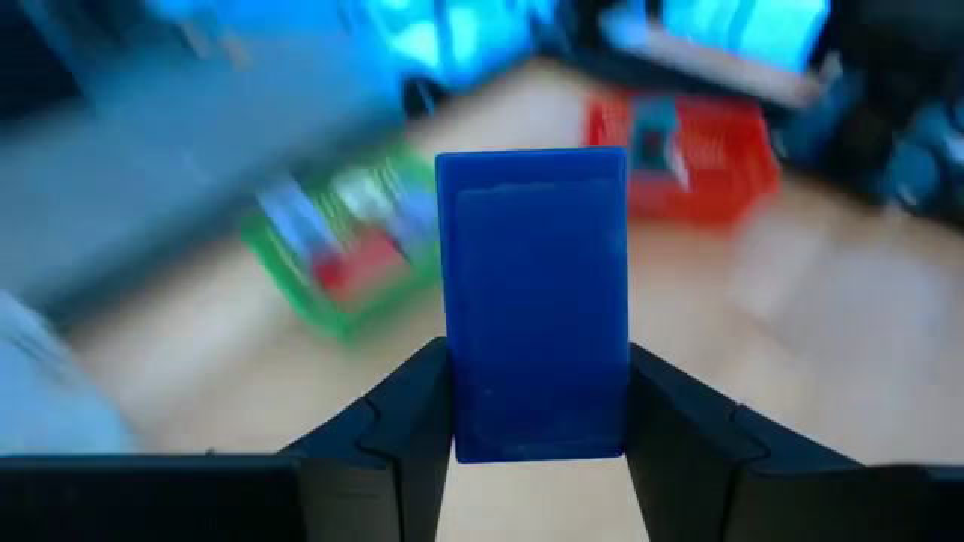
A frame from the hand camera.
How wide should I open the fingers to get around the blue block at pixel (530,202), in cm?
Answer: Something like 3.4cm.
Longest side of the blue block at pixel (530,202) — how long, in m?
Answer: Around 0.060m long.
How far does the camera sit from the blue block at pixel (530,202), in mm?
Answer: It's roughly 90mm from the lens.
